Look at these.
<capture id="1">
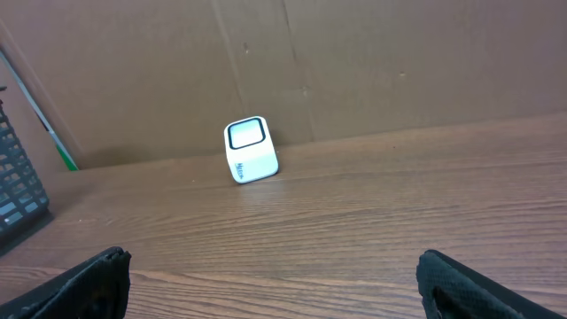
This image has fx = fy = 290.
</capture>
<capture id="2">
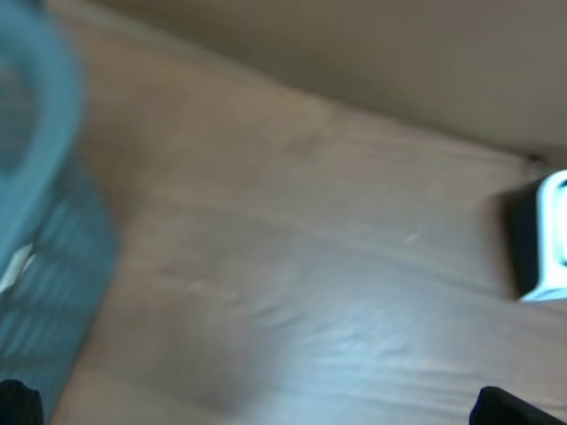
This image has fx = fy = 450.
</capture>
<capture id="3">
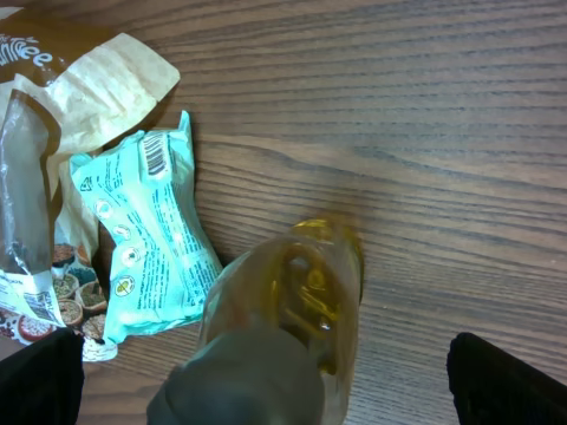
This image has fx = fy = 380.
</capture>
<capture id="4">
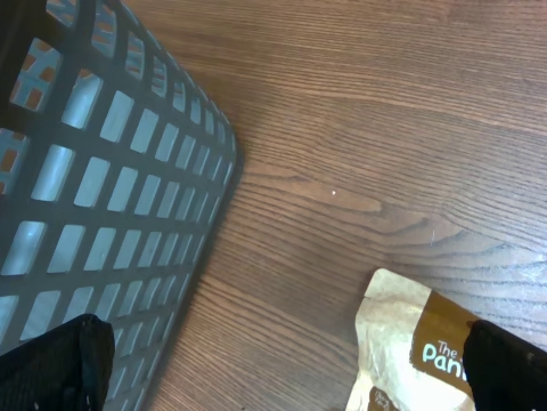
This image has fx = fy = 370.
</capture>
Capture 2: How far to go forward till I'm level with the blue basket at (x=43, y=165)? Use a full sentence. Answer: The approach-axis offset between the TCP and the blue basket at (x=43, y=165) is 13.2 cm.
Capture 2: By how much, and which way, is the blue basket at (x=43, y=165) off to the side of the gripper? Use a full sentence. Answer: The off-center distance of the blue basket at (x=43, y=165) from the gripper centerline is 9.5 cm left.
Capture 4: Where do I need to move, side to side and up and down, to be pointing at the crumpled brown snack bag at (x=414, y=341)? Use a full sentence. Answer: The horizontal and vertical correction to target the crumpled brown snack bag at (x=414, y=341) is 9.0 cm right and 12.5 cm down.
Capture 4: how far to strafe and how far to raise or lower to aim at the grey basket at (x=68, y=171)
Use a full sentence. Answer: You point straight at the grey basket at (x=68, y=171) after moving 10.1 cm left and 1.0 cm up.
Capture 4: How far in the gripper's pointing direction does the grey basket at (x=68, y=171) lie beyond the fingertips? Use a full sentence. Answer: Ignoring sideways offset, the grey basket at (x=68, y=171) is ahead of the fingertips along the tool axis by 9.2 cm.
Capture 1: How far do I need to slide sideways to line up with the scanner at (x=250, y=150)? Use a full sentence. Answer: The lateral shift required before the jaws line up with the scanner at (x=250, y=150) is 6.0 cm left.
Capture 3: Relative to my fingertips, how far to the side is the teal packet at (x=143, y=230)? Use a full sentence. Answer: Centering the tool tip on the teal packet at (x=143, y=230) calls for a sideways translation of 7.8 cm left.
